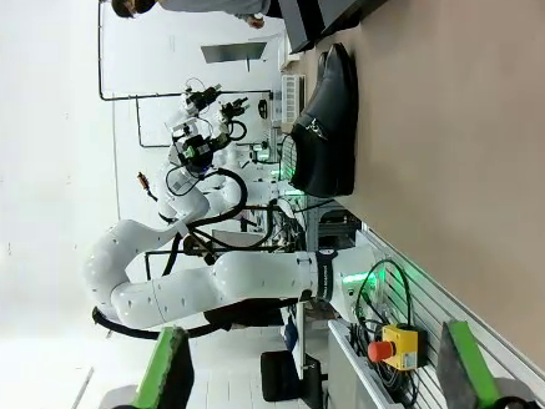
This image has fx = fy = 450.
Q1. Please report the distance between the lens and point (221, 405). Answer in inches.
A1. 117 inches.

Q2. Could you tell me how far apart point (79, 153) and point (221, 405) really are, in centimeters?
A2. 345 centimeters.

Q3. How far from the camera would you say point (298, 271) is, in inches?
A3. 41 inches.

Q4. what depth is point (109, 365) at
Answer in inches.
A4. 154 inches.

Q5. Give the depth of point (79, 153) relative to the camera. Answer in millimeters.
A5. 5004 millimeters.

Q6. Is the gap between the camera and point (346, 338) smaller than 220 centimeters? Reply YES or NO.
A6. YES.

